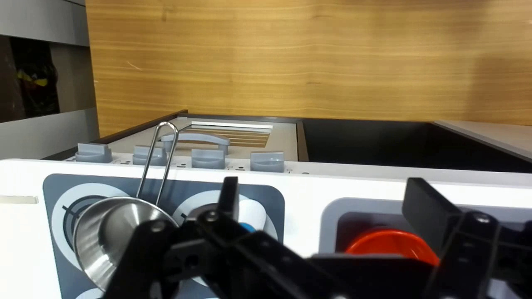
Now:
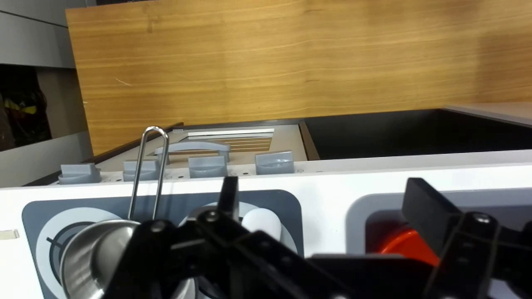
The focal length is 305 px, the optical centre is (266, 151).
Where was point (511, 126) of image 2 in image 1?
[487, 148]
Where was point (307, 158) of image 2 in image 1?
[298, 157]
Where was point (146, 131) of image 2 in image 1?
[159, 125]
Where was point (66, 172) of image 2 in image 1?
[82, 151]
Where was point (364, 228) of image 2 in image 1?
[336, 226]
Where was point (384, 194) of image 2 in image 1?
[358, 198]
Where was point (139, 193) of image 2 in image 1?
[147, 177]
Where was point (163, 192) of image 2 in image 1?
[168, 178]
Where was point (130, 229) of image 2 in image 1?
[136, 207]
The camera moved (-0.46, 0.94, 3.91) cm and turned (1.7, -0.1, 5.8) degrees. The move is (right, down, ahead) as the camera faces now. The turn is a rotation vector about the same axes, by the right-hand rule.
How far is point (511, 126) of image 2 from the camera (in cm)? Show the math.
Same point in image 1: (487, 148)
Lens distortion: small
Without the rotation = (487, 148) rotated by (-1.7, 0.1, -5.8) degrees = (487, 135)
Parallax in x = 487 - 511 = -24 px
Pixels from centre = 487 - 266 = 221 px
Depth = (focal length * move right - pixels from centre * move ahead) / parallax = (305 * (-0.46) - 221 * 3.91) / (-24) = (-140.3 - 864.11) / (-24) = -1004.41 / (-24) = 41.9 cm
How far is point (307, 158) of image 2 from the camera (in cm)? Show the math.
Same point in image 1: (298, 157)
Lens distortion: small
Without the rotation = (298, 157) rotated by (-1.7, 0.1, -5.8) degrees = (299, 163)
Parallax in x = 299 - 307 = -8 px, too small to triangulate
Depth by eye: about 37.5 cm
